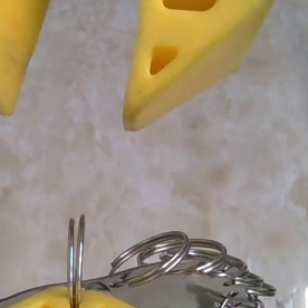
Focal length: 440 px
I want to know how far the spot at (64,126) is from the camera.
A: 0.477 m
B: 0.808 m
A
Tell me the distance from the viewpoint to the spot at (95,165).
A: 0.857 m
B: 0.448 m
B
What's the camera's distance to the spot at (115,236)?
A: 0.402 m
B: 0.584 m
A
Of the spot at (194,116) and the spot at (17,176), is the latter farther from the camera?
A: Yes
B: No
B
quick q: the spot at (236,244) under 0.9 m from the cam?
A: No
B: Yes
B
